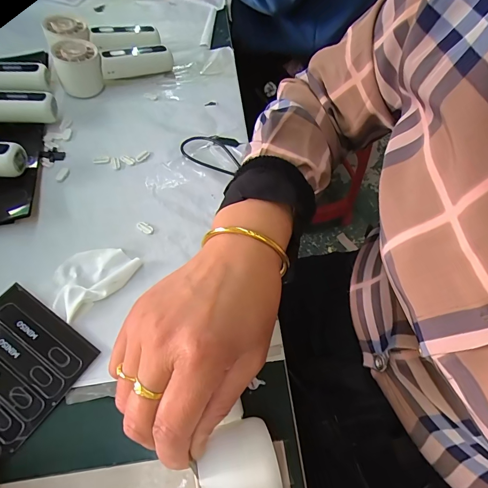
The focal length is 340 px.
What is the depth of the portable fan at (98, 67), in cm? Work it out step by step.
Edges: (53, 67), (173, 67)
Actual size: about 16.7 cm
Size in the image = 173 - 53 = 120 px
Distance from the camera = focal length * actual size / size in the image = 340 * 16.7 / 120 = 47.3 cm
